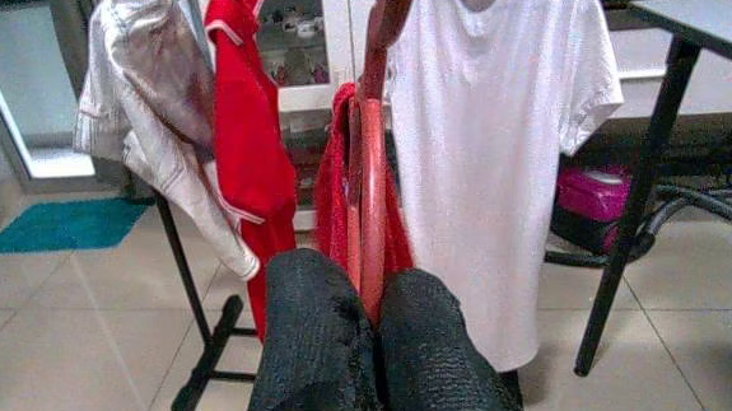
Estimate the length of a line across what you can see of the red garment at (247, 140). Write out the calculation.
True size: about 8.5 cm
Edge pixels: (216, 146), (280, 135)
Size in the image = sqrt((280 - 216)^2 + (146 - 135)^2) = 65 px
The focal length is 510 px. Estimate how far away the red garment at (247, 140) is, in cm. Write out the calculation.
Distance = focal length * true size / size in the image = 510 * 8.5 / 65 = 66.7 cm
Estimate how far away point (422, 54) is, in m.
0.779
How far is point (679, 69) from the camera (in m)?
0.650
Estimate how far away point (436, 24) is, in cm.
74.2
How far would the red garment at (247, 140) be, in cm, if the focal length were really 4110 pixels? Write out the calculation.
Distance = focal length * true size / size in the image = 4110 * 8.5 / 65 = 537.5 cm
